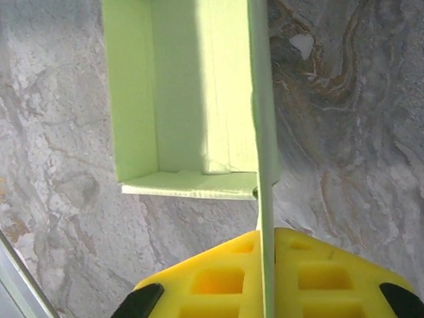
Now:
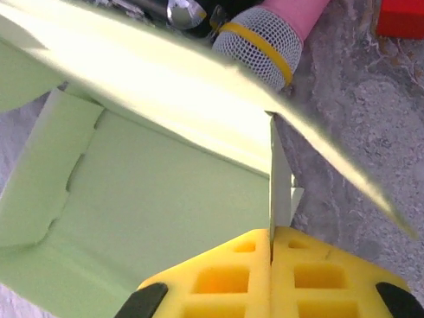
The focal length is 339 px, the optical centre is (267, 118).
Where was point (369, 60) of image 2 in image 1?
out of view
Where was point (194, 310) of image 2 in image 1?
on the gripper
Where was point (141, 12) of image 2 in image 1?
out of view
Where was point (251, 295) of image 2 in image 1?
on the gripper
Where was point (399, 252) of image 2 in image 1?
[419, 120]
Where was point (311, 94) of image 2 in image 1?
out of view
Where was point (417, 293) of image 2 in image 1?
[421, 148]
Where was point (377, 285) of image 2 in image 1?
on the gripper
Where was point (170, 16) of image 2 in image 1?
out of view
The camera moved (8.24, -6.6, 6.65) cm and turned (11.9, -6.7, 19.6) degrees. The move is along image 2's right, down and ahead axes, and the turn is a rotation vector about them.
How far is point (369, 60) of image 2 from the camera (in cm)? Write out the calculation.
Match in image 1: out of view, so can't triangulate
Estimated depth: about 21.8 cm
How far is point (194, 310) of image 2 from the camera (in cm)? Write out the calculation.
Match in image 1: it moves with the camera, so can't triangulate
Estimated depth: about 5.9 cm
